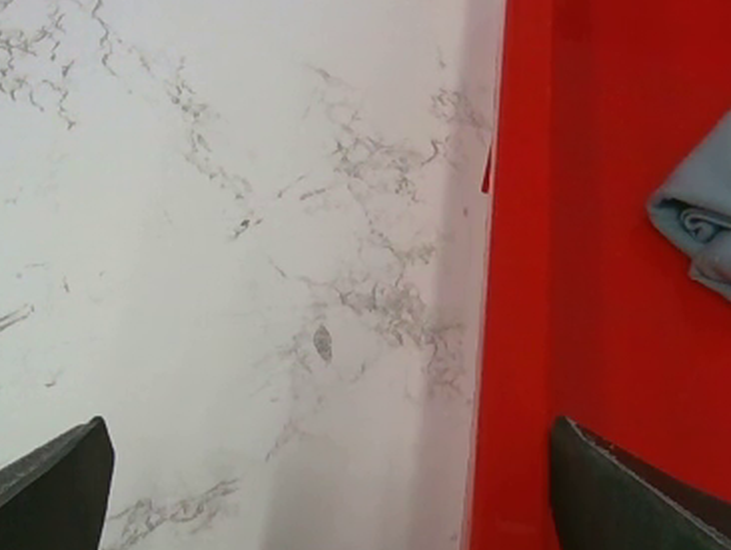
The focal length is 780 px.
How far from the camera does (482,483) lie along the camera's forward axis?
14.1 centimetres

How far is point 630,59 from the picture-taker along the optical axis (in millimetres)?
334

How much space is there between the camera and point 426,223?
28.0 cm

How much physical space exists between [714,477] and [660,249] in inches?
3.28

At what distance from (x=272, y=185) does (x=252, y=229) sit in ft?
0.072

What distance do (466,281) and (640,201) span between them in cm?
7.3

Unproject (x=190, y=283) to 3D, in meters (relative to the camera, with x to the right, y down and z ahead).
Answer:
(-0.058, 0.003, 0.259)

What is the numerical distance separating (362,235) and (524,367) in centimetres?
12.8

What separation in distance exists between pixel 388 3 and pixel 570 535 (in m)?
0.278

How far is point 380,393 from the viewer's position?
23.8cm

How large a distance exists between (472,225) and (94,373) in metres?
0.137

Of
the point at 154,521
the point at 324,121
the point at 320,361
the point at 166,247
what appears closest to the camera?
the point at 154,521

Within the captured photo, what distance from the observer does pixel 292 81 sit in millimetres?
322

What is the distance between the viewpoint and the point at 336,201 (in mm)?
284

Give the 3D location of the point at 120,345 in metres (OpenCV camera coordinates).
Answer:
(-0.077, 0.022, 0.243)

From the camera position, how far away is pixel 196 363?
0.789 ft

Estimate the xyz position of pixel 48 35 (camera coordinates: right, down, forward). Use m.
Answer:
(-0.134, -0.101, 0.333)

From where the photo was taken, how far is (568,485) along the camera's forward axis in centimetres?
13.7

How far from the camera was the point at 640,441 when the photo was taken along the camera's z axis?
22.8 centimetres

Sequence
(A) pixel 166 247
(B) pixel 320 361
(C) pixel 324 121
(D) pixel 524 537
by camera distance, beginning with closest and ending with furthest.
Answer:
(D) pixel 524 537, (B) pixel 320 361, (A) pixel 166 247, (C) pixel 324 121

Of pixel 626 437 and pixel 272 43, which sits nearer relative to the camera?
pixel 626 437

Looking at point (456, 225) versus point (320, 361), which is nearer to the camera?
point (320, 361)

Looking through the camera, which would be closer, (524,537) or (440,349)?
(524,537)
